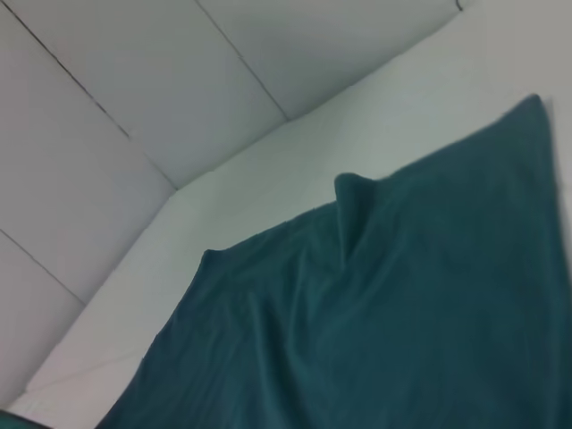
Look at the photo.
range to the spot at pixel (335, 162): 0.78 m
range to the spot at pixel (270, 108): 1.11 m
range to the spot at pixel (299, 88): 1.06 m
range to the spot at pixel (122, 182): 1.24 m
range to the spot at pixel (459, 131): 0.60 m
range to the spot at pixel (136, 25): 1.07 m
